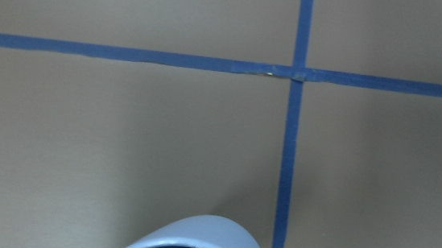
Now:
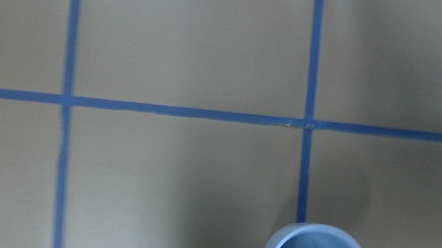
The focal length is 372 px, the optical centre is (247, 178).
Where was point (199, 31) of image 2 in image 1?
out of view
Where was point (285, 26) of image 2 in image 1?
out of view
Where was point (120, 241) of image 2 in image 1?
out of view
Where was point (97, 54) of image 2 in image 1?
out of view
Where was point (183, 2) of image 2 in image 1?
out of view
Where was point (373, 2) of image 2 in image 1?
out of view
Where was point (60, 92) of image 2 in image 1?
out of view
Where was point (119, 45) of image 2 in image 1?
out of view
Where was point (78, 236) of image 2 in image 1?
out of view
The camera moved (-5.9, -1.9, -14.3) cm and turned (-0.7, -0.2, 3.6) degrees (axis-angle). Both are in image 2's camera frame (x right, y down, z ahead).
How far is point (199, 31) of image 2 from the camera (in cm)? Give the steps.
Match in image 1: out of view, so can't triangulate
Estimated depth ≈ 38.5 cm
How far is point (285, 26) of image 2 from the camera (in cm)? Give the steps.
Match in image 1: out of view, so can't triangulate
Estimated depth ≈ 39.3 cm
